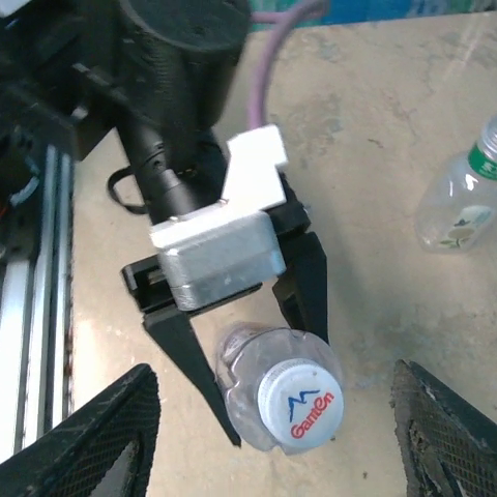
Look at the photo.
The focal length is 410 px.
Operator: Assuming they are the same real size, which would fill less of this camera's frame, the short bottle at column 466, row 199 or the white cap at column 300, row 396?
Options: the short bottle | the white cap
Robot: the short bottle
Operator: If the white cap at column 300, row 396 were moved to exactly where the short bottle at column 466, row 199 is, would it look bigger in the photo?
Options: no | yes
Robot: no
Operator: To set a sponge in the opposite half of the image from the short bottle at column 466, row 199, should the robot put it in the left or right half?
Options: left | right
Robot: left
Operator: Looking through the back of a transparency of this image, is the white cap at column 300, row 396 on the right or left of the short bottle at column 466, row 199?
Options: right | left
Robot: right
Operator: A snug case is made for the short bottle at column 466, row 199 and another for the white cap at column 300, row 396. Which case should the gripper reach for to store the white cap at column 300, row 396, the smaller box or the bigger box?
Options: the bigger box | the smaller box
Robot: the smaller box
Operator: Which one would leave less free room on a small plate if set down on it, the short bottle at column 466, row 199 or the white cap at column 300, row 396?
Options: the short bottle | the white cap
Robot: the short bottle
